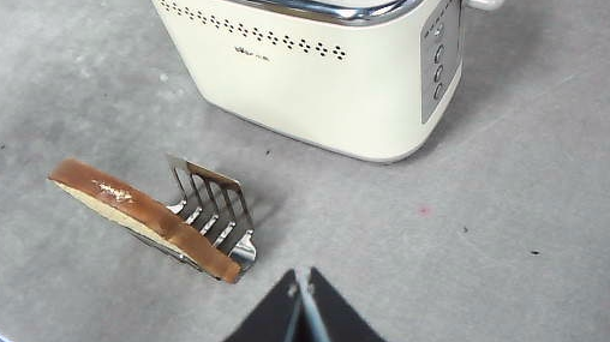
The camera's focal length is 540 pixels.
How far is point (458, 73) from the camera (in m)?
0.480
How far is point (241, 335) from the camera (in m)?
0.095
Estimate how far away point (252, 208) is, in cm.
49.3
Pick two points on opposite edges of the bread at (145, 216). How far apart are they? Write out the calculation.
True size ≈ 16.2 cm
Opposite edges: (56, 168), (239, 267)
Size in pixels = √((239 - 56)² + (267 - 168)²) = 208 px
